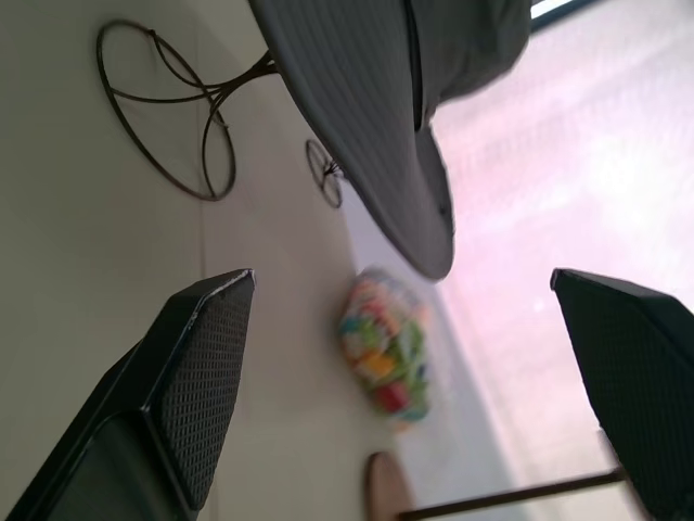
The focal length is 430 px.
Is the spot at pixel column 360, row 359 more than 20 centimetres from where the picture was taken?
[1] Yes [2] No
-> 1
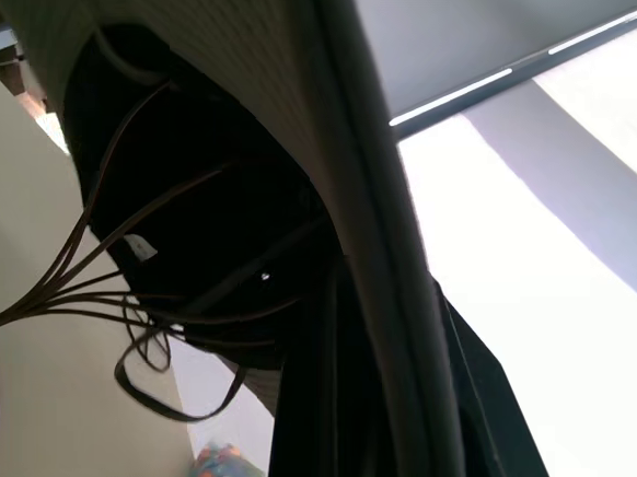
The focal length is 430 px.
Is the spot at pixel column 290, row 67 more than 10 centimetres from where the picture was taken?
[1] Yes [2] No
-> 2
